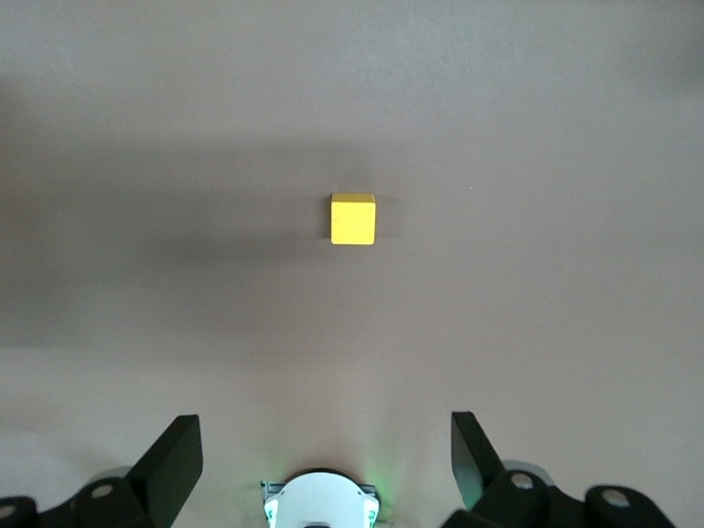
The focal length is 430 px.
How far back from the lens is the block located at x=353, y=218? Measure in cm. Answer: Roughly 47.8cm.
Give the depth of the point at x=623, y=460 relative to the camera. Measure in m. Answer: Roughly 0.678m.
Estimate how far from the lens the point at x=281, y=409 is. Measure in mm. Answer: Roughly 640mm.
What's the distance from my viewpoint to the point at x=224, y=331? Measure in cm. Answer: Roughly 58.7cm.
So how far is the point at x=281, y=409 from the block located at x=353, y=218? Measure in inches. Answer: Roughly 13.1in.
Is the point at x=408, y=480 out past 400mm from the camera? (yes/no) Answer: Yes.
